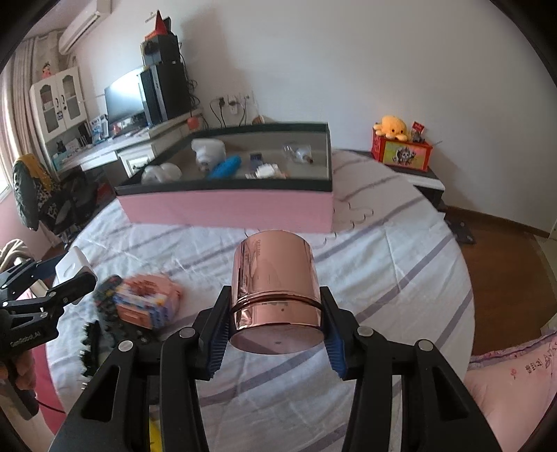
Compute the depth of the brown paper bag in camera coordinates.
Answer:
I can't answer that: there isn't a brown paper bag in the photo.
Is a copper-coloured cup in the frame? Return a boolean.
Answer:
True
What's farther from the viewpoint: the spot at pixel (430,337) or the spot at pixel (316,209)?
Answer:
The spot at pixel (316,209) is further away.
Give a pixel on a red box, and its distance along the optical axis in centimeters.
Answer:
(400,146), 89.3 centimetres
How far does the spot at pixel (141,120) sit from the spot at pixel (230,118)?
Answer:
Straight line: 70.4 centimetres.
